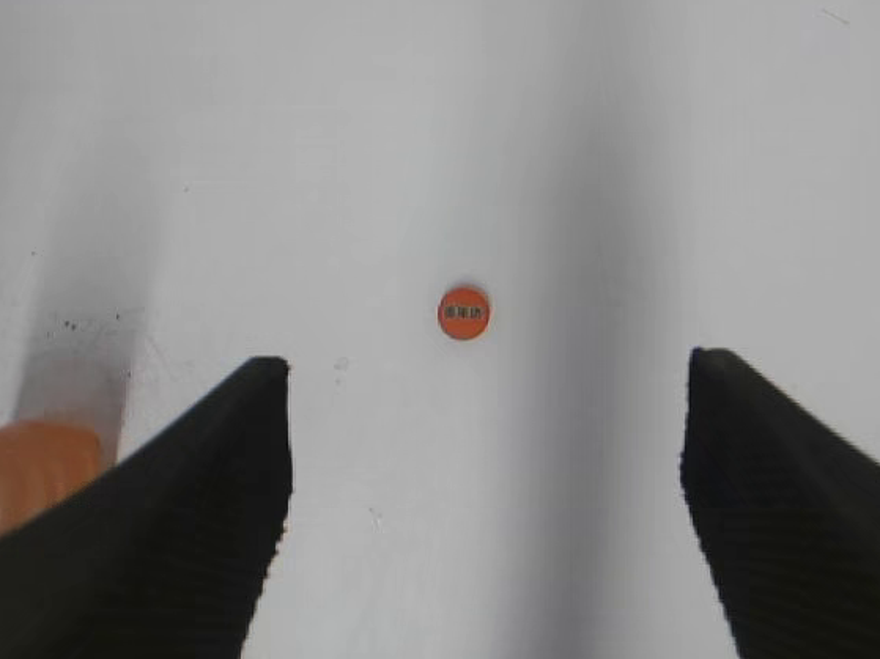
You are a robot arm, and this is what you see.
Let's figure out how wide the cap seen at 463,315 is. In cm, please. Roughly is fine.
Maybe 3 cm.

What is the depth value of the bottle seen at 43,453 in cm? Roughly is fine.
Somewhere near 37 cm.

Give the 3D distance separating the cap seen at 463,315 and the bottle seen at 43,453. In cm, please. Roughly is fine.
Roughly 22 cm in a straight line.

